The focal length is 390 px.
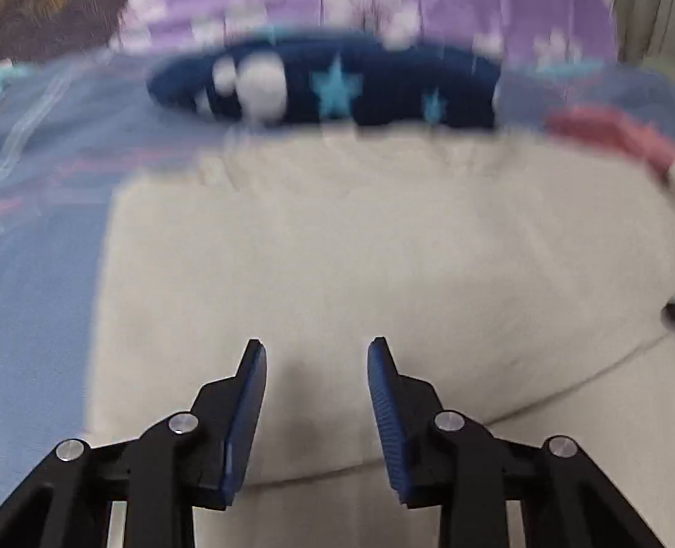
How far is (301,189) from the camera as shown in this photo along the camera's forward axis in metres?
0.233

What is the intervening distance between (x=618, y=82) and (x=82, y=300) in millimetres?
967

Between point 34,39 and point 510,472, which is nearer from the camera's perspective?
point 510,472

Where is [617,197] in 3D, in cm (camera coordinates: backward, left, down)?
(-26.0, -24.1, -6.0)

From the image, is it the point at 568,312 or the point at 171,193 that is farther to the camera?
the point at 171,193

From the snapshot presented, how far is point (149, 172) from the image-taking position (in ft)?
0.836

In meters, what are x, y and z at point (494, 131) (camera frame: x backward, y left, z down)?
(-0.309, -0.143, -0.126)

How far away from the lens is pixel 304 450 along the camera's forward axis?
0.126 m

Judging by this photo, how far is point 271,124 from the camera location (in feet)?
1.255

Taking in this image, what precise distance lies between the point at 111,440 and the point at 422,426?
0.113 metres

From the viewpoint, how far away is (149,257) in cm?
17.8

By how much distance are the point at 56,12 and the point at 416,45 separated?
96.3 cm

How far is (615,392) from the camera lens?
14.5cm

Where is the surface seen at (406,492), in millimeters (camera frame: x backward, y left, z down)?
(-65, -14, 42)

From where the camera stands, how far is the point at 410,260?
19.3 centimetres

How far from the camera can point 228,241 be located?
7.61 inches

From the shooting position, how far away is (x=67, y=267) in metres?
0.186

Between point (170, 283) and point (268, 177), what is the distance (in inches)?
3.97

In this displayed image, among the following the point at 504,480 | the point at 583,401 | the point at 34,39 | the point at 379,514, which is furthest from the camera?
the point at 34,39

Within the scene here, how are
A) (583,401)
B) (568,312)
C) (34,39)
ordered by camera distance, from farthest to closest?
(34,39) → (568,312) → (583,401)

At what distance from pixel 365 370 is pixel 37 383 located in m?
0.154

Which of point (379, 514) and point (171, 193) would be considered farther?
point (171, 193)

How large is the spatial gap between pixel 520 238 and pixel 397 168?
0.094 m
